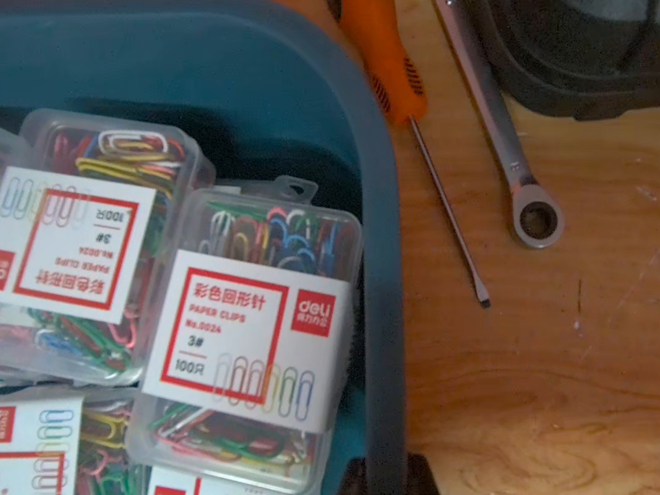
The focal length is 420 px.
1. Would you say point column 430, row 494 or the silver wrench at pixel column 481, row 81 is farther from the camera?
silver wrench at pixel column 481, row 81
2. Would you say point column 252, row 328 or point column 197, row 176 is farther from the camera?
point column 197, row 176
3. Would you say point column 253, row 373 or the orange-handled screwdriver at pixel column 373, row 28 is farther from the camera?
orange-handled screwdriver at pixel column 373, row 28
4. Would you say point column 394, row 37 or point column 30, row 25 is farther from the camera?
point column 394, row 37
